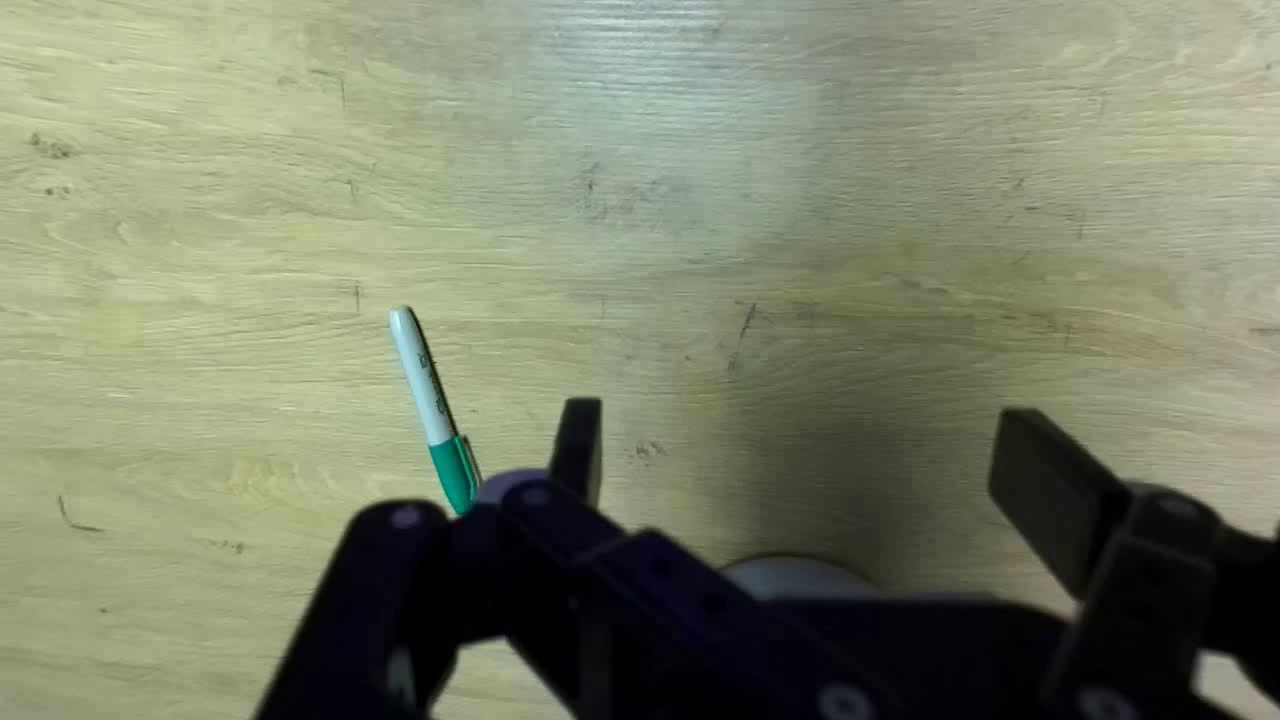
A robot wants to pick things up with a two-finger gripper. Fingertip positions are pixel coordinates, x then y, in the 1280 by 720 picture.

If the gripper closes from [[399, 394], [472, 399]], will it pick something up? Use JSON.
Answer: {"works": true}

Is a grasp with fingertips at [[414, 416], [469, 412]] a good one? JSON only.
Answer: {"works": true}

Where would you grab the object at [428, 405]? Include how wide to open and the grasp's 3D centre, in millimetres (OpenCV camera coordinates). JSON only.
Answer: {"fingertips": [[413, 412], [463, 401]], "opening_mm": 36, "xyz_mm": [-133, 28, 471]}

